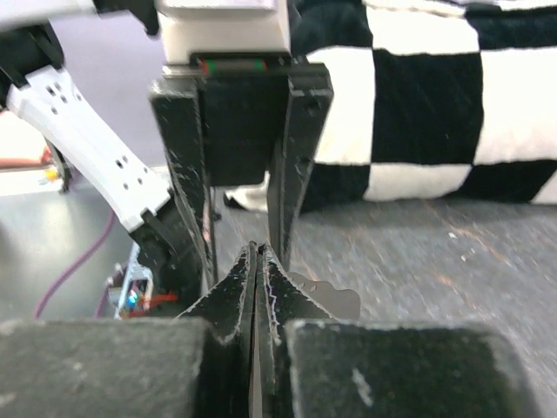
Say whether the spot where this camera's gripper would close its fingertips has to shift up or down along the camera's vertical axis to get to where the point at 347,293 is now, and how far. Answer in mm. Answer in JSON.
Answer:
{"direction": "down", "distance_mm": 101}

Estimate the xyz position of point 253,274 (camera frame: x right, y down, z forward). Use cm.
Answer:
(-0.7, 1.9, 10.9)

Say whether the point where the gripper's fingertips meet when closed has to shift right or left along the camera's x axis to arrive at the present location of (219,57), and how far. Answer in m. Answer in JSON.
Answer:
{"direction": "left", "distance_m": 0.019}

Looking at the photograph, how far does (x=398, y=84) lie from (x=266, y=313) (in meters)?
0.502

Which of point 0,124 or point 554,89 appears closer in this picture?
point 554,89

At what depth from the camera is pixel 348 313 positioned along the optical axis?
1.654 ft

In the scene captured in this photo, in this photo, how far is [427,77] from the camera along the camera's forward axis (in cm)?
51.5

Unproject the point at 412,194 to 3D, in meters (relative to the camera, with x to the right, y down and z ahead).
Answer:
(0.215, -0.023, 0.615)

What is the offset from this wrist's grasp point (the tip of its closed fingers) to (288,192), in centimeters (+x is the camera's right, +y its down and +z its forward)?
(1.4, -2.6, 5.4)

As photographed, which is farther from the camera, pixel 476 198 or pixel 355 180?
pixel 476 198

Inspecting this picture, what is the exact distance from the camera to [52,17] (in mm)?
306

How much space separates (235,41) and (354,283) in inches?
17.03

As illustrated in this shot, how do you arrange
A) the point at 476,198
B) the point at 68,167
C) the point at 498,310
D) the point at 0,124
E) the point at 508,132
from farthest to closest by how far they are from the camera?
the point at 0,124 > the point at 68,167 > the point at 476,198 > the point at 508,132 > the point at 498,310

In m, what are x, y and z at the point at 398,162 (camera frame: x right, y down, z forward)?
(0.172, -0.067, 0.552)

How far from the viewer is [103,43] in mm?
617

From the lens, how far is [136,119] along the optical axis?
713 millimetres

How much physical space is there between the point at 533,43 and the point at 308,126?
0.504 meters

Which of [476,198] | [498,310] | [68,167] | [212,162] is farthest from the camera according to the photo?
[68,167]

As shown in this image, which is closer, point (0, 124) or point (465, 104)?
point (465, 104)

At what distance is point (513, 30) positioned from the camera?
1.722 feet

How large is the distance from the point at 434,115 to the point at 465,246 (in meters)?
0.209

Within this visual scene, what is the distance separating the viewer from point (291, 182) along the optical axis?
0.201 m

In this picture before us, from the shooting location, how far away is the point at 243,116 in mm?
192

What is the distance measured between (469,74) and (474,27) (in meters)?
0.070

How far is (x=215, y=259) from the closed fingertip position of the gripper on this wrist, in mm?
65

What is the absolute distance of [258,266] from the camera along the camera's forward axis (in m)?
0.117

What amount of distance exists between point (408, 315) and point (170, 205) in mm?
338
